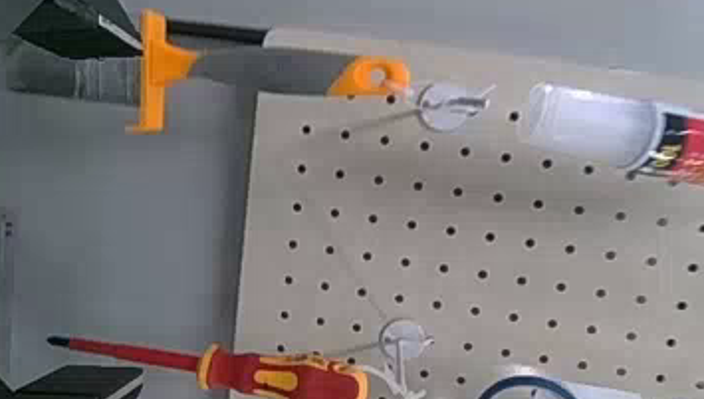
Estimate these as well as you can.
What's farther from the viewpoint: point (52, 253) or point (371, 181)?
Point (52, 253) is further.
Need the camera-distance difference: point (252, 251) minus point (26, 74). In millimeters, please.
It's 99 millimeters deeper.
Which of these two is further from the camera: point (191, 380), point (393, 304)?
Point (191, 380) is deeper.
How far is point (96, 255) from me, looking through this camera (millimeters)?
It's about 378 millimeters away.
How far does point (96, 255) sit from point (252, 251) (millimeters)?
Somewhere around 157 millimeters.
How far apart are point (52, 253) and point (191, 380) in real space, point to point (millimeters)?
My estimate is 170 millimeters.
